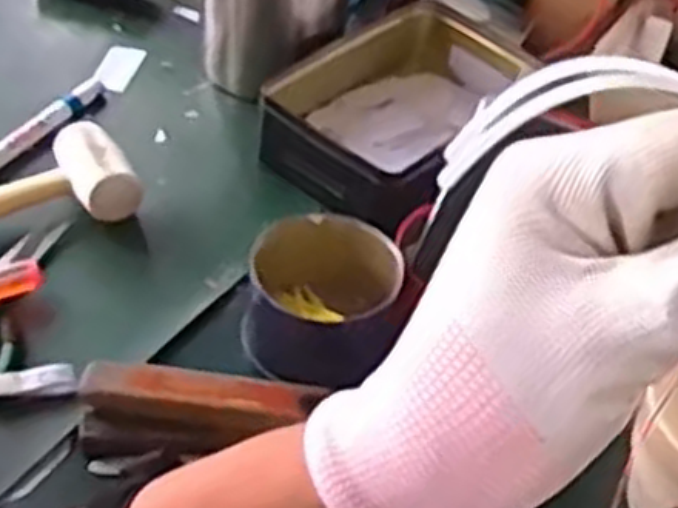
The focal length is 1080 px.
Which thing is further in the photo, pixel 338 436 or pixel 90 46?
pixel 90 46

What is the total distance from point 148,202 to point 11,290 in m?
0.136

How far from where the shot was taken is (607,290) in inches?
9.75

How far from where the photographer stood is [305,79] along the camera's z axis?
877mm

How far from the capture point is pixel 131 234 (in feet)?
2.618

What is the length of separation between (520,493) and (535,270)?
0.056 m

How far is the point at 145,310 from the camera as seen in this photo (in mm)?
751

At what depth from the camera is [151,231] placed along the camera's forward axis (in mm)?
814

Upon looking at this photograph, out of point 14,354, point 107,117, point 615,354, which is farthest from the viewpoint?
point 107,117

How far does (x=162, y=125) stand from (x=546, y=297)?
68.7 centimetres

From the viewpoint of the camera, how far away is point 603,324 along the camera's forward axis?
0.243 m

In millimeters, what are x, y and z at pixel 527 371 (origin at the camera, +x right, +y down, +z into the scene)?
(44, 27, 248)

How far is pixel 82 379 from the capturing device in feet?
2.160

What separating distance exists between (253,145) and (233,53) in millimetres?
89

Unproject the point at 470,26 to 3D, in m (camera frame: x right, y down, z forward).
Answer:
(0.122, -0.209, 0.985)

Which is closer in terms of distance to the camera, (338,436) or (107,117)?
(338,436)

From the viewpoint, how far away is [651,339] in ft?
0.790

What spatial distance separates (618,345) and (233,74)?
74.1cm

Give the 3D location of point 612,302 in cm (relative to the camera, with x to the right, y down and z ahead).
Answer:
(6.3, 1.1, 24.6)

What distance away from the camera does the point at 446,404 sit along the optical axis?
0.260m

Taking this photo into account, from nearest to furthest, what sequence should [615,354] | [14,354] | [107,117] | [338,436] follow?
[615,354] < [338,436] < [14,354] < [107,117]

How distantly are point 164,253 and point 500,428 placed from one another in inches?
22.66

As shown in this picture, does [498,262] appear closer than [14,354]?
Yes
